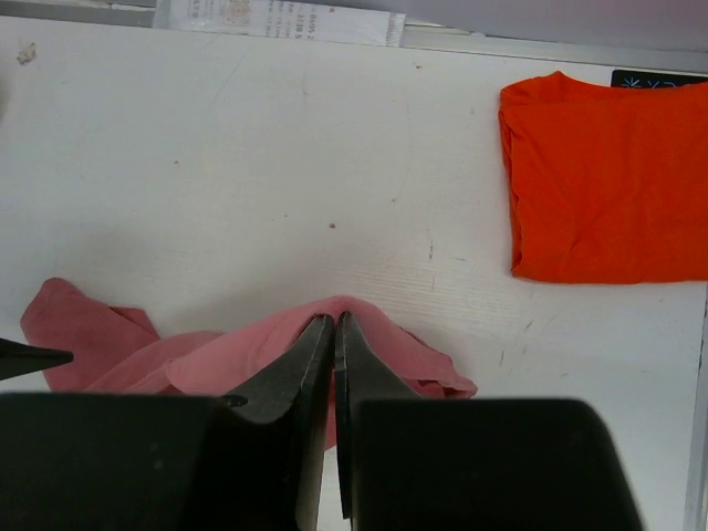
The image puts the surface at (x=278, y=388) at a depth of 3.2 in.
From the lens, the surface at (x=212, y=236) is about 19.9 in away.
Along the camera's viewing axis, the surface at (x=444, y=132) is 18.9 in out.
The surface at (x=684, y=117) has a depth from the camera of 16.7 in.
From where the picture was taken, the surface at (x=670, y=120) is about 16.8 in away.
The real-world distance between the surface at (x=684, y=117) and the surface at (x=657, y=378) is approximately 10.3 in.
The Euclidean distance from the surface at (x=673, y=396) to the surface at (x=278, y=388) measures 19.2 in.
